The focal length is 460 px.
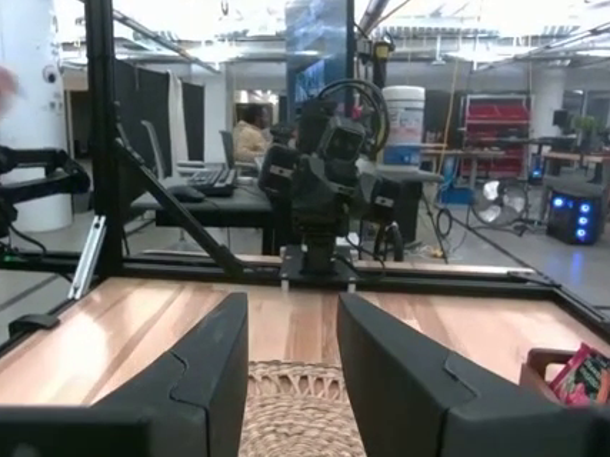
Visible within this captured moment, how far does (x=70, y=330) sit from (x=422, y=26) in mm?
4839

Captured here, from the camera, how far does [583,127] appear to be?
4.811 m

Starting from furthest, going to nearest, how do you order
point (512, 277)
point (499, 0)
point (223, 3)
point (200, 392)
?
point (499, 0), point (223, 3), point (512, 277), point (200, 392)

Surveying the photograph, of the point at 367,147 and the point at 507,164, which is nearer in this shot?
the point at 367,147

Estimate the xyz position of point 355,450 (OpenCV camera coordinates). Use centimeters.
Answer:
(3.9, 17.8, 38.0)

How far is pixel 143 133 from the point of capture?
3431mm

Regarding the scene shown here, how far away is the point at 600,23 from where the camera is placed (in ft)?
16.181

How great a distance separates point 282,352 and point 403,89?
2.666 ft

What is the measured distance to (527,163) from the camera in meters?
4.958

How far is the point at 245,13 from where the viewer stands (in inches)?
172.37

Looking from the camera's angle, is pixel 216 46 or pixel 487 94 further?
pixel 487 94

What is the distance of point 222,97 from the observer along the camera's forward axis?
4.529 m

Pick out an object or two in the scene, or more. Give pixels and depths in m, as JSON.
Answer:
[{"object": "mat", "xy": [289, 414], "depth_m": 0.419}]

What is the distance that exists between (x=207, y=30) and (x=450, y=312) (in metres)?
4.296

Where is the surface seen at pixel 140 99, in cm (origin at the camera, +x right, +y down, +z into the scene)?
(-127.6, -100.5, 347.7)

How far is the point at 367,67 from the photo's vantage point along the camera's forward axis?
1.526 metres

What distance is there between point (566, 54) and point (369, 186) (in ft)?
17.551

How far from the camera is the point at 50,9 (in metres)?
3.557
